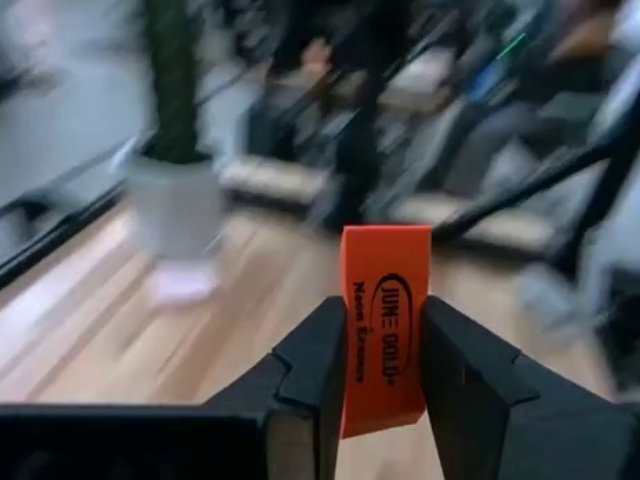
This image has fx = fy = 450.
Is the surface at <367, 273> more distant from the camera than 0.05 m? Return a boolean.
true
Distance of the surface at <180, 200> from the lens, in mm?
566 mm
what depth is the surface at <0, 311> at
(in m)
0.523 m
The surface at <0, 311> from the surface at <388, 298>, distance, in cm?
57.2 cm
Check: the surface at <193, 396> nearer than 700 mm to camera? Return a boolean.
true
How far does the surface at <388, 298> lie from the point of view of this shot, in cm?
9.8 cm
